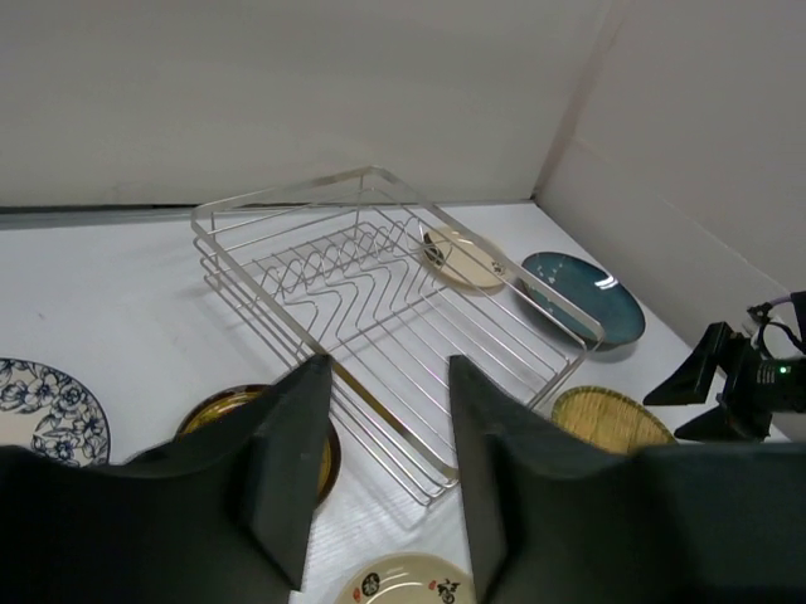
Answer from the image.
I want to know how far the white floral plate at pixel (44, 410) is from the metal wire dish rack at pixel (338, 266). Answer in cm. 38.7 cm.
